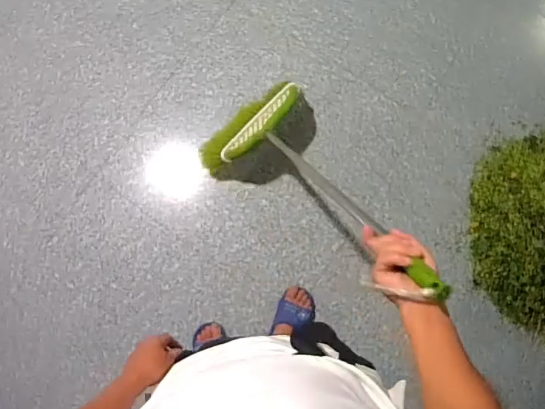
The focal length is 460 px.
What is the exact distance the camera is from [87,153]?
1.51 metres

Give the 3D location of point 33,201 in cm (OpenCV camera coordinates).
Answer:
(-85.4, -0.1, 147.2)

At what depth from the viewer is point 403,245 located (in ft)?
1.96

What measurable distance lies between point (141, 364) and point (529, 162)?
1482 mm

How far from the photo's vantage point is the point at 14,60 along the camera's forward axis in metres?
1.58

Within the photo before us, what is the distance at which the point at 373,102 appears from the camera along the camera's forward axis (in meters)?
1.54

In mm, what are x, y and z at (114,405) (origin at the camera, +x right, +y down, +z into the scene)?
(-191, 252, 501)

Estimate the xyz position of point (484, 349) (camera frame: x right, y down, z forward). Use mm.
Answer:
(794, 554, 1520)

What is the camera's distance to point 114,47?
5.171 feet

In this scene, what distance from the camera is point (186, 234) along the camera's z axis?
1.47 metres

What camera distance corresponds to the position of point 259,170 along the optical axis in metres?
1.52

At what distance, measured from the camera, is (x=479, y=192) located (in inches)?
59.20

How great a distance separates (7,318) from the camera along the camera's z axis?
1.40 metres
